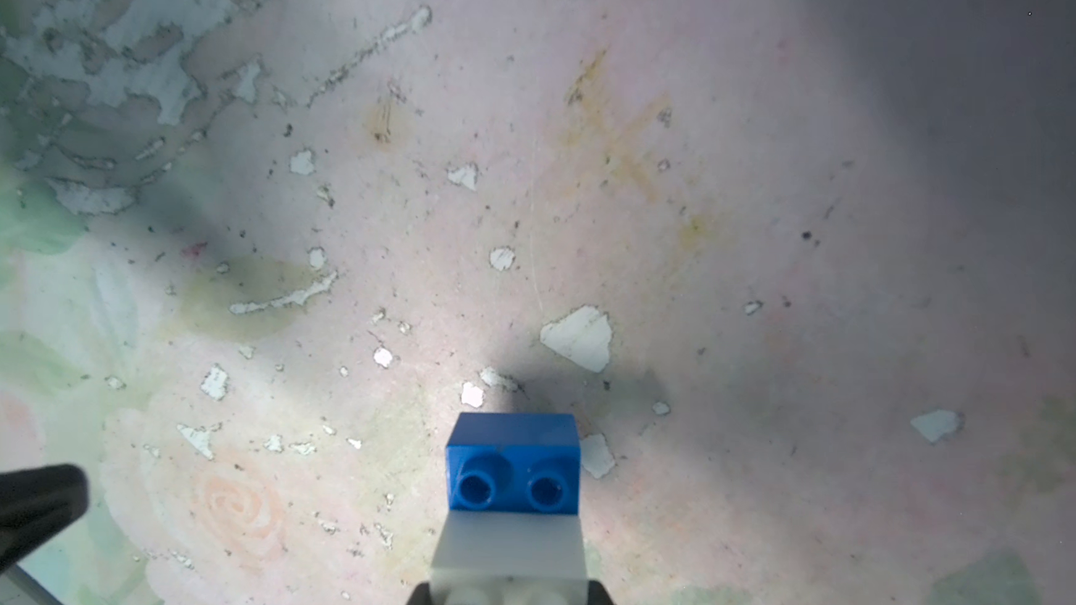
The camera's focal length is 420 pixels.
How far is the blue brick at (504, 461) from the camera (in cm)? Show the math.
True span ≈ 3.1 cm
Edge pixels: (446, 460), (580, 464)
Span in the image = √((580 − 446)² + (464 − 460)²) = 134 px
Depth = focal length × true span / span in the image = 420 × 3.1 / 134 = 9.7 cm
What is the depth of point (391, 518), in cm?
15.1
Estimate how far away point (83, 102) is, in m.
0.130
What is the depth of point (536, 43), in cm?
10.8
